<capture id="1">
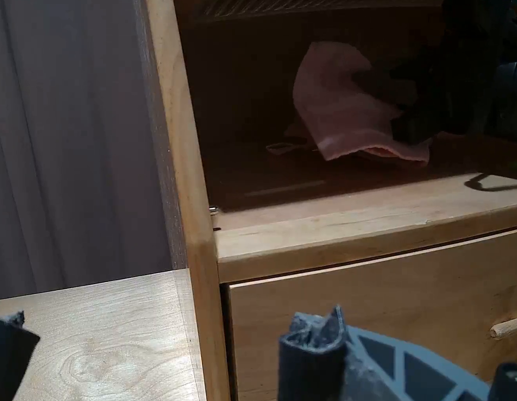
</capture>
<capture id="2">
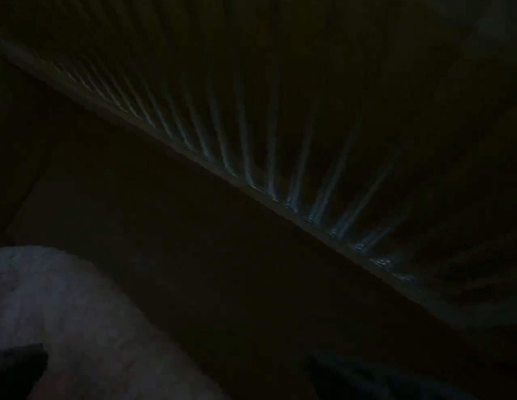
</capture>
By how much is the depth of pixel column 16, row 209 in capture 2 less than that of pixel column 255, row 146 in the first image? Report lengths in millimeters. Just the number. 129
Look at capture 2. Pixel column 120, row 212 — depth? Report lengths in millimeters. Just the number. 351
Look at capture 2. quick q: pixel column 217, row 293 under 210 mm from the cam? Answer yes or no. No.
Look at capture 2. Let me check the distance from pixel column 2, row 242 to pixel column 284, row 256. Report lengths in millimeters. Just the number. 260
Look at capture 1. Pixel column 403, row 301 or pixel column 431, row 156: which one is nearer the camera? pixel column 403, row 301
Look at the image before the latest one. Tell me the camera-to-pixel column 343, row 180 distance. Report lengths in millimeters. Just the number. 306
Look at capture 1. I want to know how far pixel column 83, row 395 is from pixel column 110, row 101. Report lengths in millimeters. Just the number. 833
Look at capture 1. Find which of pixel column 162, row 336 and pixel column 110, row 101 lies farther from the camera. pixel column 110, row 101
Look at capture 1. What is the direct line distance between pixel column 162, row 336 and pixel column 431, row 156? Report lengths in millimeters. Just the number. 312
